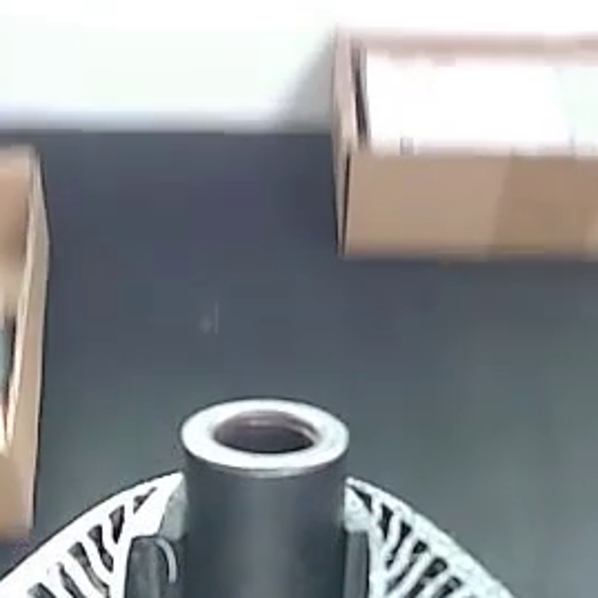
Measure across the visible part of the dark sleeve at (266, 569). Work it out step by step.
Physical span ~ 2.0 cm
Opposite edges: (181, 568), (343, 570)
Span in the image = sqrt((343 - 181)**2 + (570 - 568)**2) = 162 px
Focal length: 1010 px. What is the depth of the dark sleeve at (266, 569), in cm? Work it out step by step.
Distance = focal length * physical span / span in the image = 1010 * 2.0 / 162 = 12.5 cm
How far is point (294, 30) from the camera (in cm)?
47.9
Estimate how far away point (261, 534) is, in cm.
11.5
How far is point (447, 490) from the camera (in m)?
0.327
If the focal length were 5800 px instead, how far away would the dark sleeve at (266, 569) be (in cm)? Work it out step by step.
Distance = focal length * physical span / span in the image = 5800 * 2.0 / 162 = 71.6 cm
